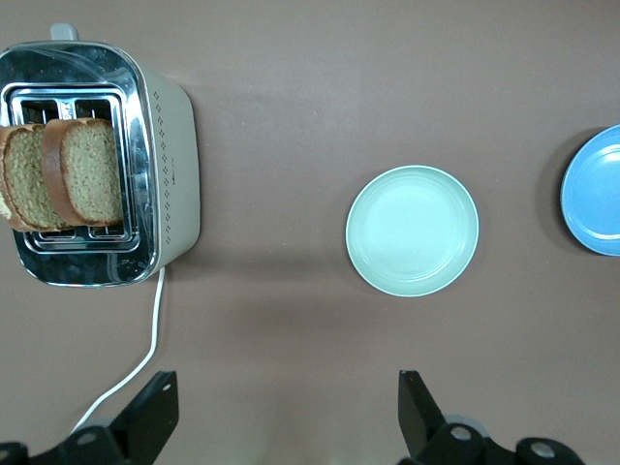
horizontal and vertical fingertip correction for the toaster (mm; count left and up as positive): [231, 198]
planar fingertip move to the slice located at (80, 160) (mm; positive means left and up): [211, 118]
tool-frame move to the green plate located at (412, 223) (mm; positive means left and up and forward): [-160, 47, 413]
